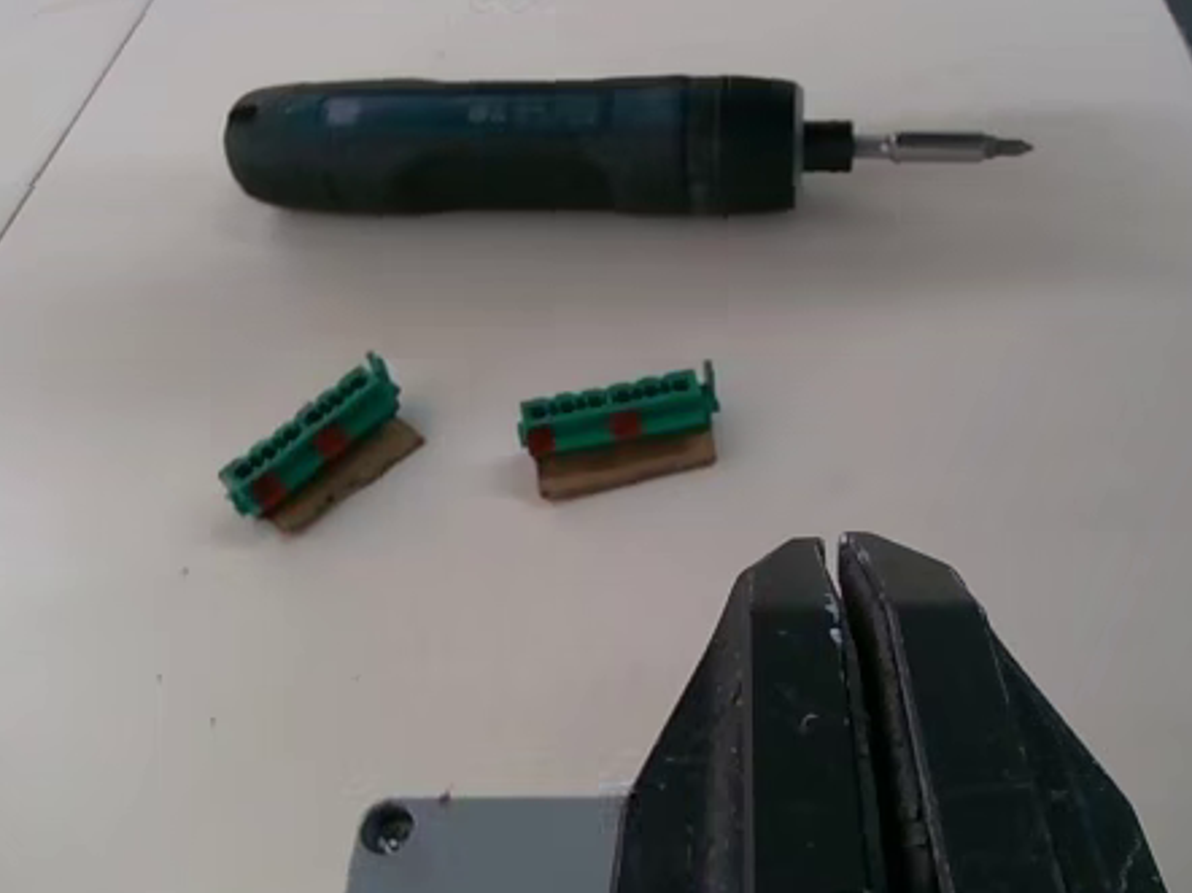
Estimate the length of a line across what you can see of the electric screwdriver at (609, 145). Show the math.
Physical size ≈ 22.7 cm
Edge pixels: (225, 145), (1026, 145)
Size in the image = 1026 − 225 = 801 px
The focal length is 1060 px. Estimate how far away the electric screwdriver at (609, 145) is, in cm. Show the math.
Distance = focal length × physical size / size in the image = 1060 × 22.7 / 801 = 30.0 cm
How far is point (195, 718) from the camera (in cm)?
20.9
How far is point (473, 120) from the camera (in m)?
0.282
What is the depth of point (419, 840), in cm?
13.9
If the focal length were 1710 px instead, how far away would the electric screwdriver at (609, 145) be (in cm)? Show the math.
Distance = focal length × physical size / size in the image = 1710 × 22.7 / 801 = 48.5 cm
